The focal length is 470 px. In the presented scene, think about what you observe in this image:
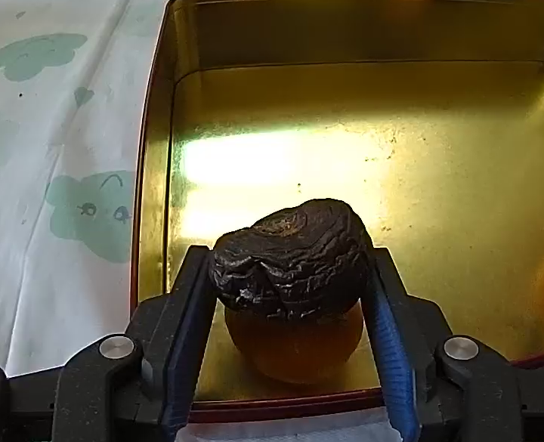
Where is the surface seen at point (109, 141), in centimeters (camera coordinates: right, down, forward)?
(-7.6, -3.5, 20.4)

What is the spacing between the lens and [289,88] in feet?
0.735

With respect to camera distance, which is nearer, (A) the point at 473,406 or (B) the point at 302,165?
(A) the point at 473,406

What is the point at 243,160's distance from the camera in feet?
0.654

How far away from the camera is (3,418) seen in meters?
0.066

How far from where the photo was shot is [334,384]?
149 millimetres

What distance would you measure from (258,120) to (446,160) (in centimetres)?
8.9

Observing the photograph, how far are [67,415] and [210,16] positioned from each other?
0.185 meters

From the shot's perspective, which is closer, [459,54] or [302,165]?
[302,165]

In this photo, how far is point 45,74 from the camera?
0.231 m

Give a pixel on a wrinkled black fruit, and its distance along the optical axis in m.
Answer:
[291,258], 0.104 m

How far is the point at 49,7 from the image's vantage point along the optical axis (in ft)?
0.891

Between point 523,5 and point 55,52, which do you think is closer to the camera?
point 523,5

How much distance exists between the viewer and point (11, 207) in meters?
0.182

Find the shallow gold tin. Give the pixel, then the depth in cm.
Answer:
[359,27], 21.6 cm

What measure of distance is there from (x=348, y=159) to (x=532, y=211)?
8.8 cm

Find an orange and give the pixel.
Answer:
[295,344]

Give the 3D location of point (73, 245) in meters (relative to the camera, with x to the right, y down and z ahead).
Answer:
(-0.078, 0.012, 0.173)

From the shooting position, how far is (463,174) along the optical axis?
0.645 feet

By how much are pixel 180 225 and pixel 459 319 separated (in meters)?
0.112
